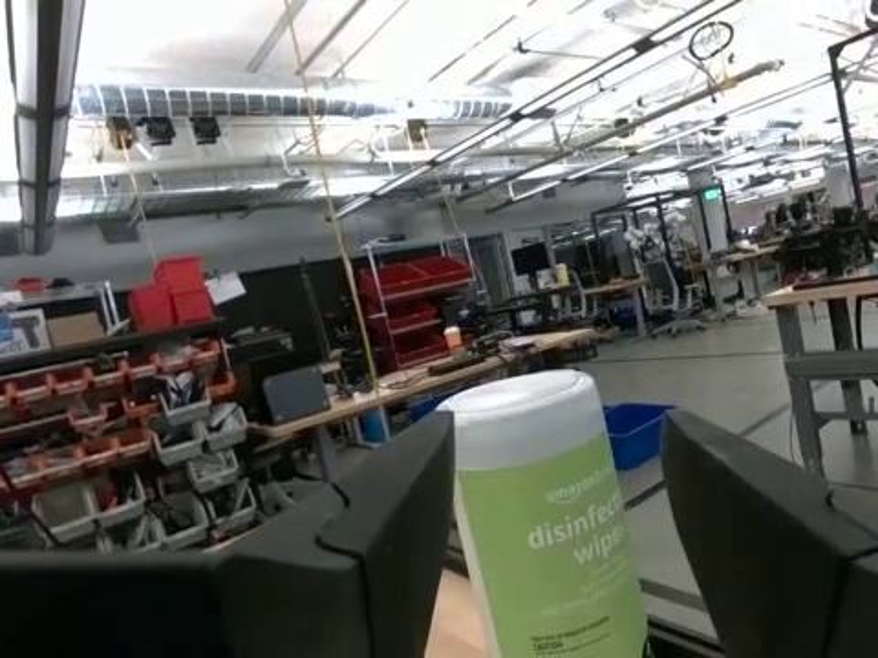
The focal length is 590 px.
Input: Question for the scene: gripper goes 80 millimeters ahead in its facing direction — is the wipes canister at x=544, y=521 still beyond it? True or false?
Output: true
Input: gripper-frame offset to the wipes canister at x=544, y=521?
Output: 13 millimeters to the right, then 160 millimeters down, then 177 millimeters forward
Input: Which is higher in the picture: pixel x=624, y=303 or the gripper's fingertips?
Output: pixel x=624, y=303
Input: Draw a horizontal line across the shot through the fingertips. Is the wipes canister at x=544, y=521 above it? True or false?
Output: false
